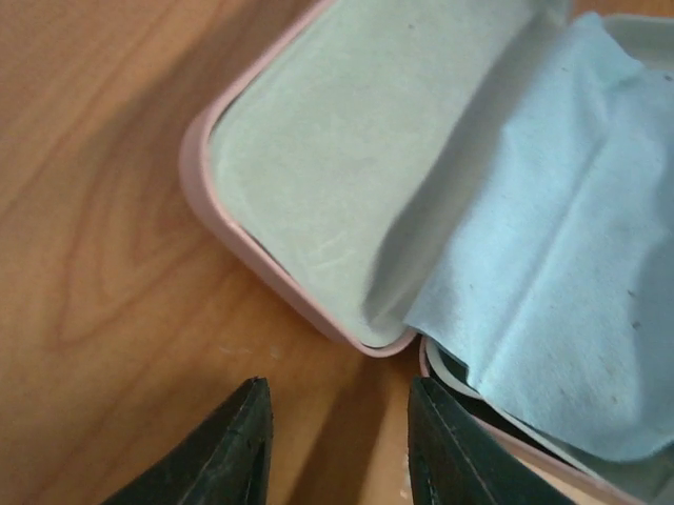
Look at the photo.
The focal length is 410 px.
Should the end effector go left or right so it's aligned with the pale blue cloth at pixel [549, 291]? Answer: right
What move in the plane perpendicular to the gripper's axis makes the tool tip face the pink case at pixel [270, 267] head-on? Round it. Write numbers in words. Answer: left: two centimetres, up: three centimetres
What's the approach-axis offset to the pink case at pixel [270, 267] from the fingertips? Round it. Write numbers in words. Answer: two centimetres
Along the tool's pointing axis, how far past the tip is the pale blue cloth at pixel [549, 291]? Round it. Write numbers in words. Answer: two centimetres
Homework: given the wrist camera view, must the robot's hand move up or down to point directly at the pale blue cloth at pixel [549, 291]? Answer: up
